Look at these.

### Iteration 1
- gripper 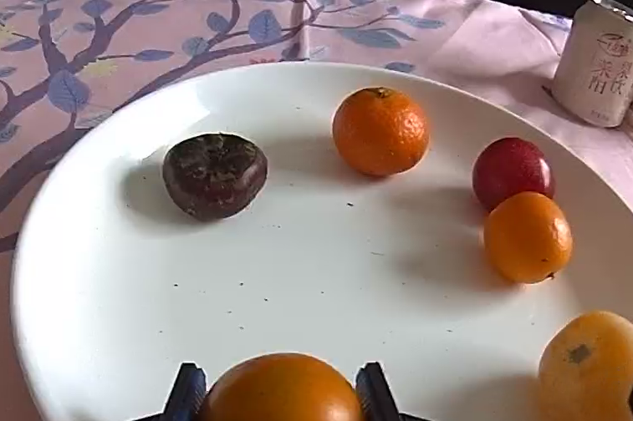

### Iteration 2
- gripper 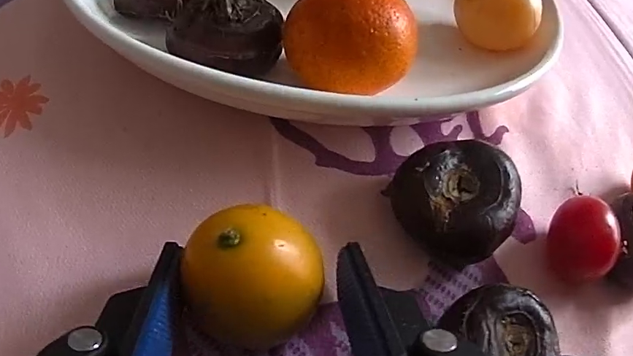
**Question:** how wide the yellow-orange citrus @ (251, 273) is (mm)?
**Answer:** 36 millimeters

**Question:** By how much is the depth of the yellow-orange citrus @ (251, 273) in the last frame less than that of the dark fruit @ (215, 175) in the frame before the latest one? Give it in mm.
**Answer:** 99 millimeters

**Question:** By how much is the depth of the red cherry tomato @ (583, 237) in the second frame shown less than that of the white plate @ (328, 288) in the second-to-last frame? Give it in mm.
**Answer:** 75 millimeters

